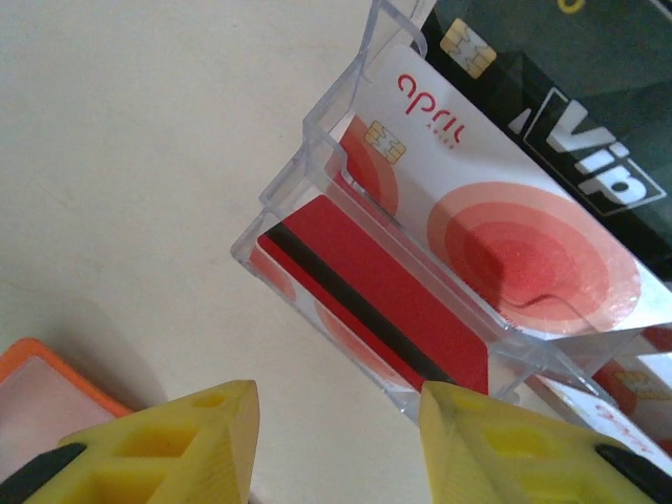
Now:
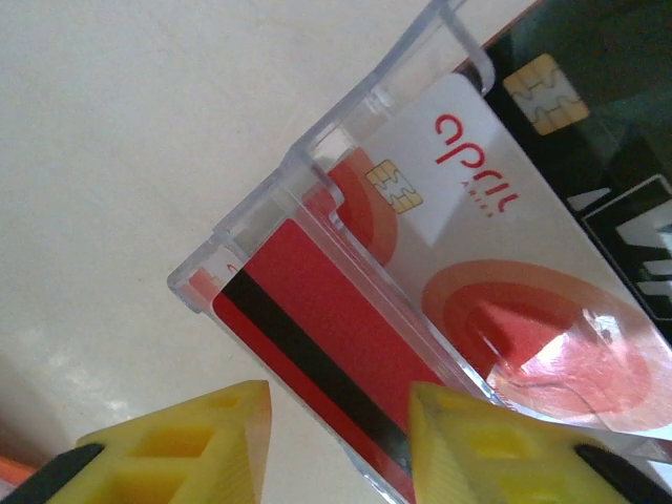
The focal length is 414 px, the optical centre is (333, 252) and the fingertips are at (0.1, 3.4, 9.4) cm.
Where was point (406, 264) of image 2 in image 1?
[409, 207]
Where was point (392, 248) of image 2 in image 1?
[396, 196]
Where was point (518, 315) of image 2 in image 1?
[499, 234]
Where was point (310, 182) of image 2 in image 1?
[321, 146]
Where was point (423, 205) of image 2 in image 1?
[407, 151]
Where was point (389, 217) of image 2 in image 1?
[387, 169]
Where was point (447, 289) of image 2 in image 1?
[443, 221]
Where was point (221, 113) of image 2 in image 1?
[266, 122]
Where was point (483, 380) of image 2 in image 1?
[492, 308]
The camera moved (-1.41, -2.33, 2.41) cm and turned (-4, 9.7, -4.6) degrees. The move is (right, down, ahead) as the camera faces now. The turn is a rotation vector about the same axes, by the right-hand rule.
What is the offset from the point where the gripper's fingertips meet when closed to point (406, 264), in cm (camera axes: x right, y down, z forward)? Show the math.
Same point in image 1: (409, 207)
Lens distortion: small
Without the rotation = (409, 207) rotated by (4, -9.7, 4.6) degrees = (343, 182)
Shift in y = 182 − 264 = -82 px
Pixels from centre = 182 − 252 = -70 px
Depth = (focal length × move down − pixels from centre × move ahead) ÷ shift = (414 × (-2.33) − (-70) × 2.41) ÷ (-82) = (-964.62 − (-168.7)) ÷ (-82) = -795.92 ÷ (-82) = 9.7 cm
Right of the camera = (x − centre x) × depth ÷ focal length = (406 − 333) × 9.7 ÷ 414 = 1.7 cm
Down from the camera = (y − centre y) × depth ÷ focal length = (264 − 252) × 9.7 ÷ 414 = 0.3 cm
Offset = (right, down, depth) − fingertips = (1.7, 0.3, 9.7) − (0.1, 3.4, 9.4) = (1.6, -3.1, 0.3) cm
If I closed now, would that point be between the fingertips? no
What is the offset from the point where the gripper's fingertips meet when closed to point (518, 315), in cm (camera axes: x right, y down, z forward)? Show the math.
Same point in image 1: (499, 234)
Lens distortion: small
Without the rotation = (499, 234) rotated by (4, -9.7, 4.6) degrees = (425, 217)
Shift in y = 217 − 315 = -98 px
Pixels from centre = 217 − 252 = -35 px
Depth = (focal length × move down − pixels from centre × move ahead) ÷ shift = (414 × (-2.33) − (-35) × 2.41) ÷ (-98) = (-964.62 − (-84.35)) ÷ (-98) = -880.27 ÷ (-98) = 9.0 cm
Right of the camera = (x − centre x) × depth ÷ focal length = (518 − 333) × 9.0 ÷ 414 = 4.0 cm
Down from the camera = (y − centre y) × depth ÷ focal length = (315 − 252) × 9.0 ÷ 414 = 1.4 cm
Offset = (right, down, depth) − fingertips = (4.0, 1.4, 9.0) − (0.1, 3.4, 9.4) = (3.9, -2.0, -0.4) cm
If I closed now, would that point be between the fingertips? no
